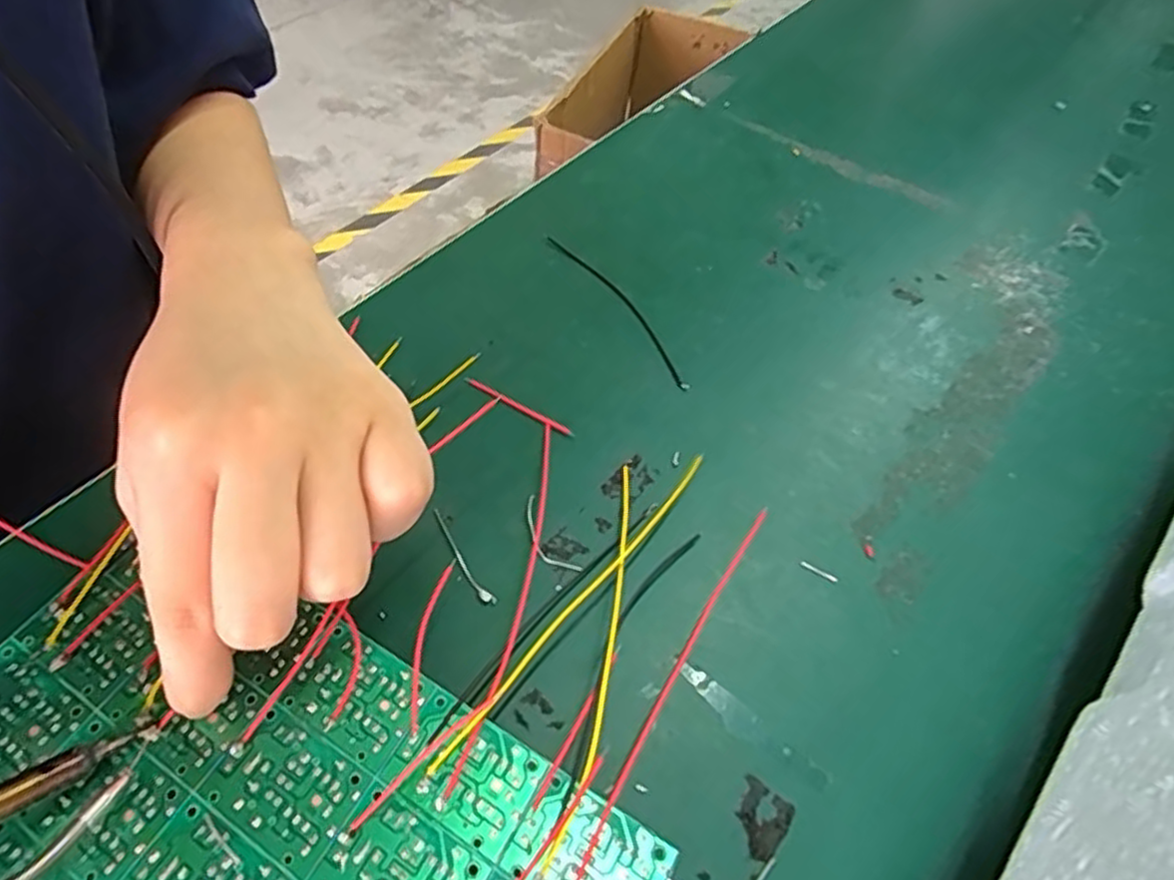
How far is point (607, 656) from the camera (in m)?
0.201
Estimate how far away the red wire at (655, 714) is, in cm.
20.4
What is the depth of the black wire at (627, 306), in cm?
30.7
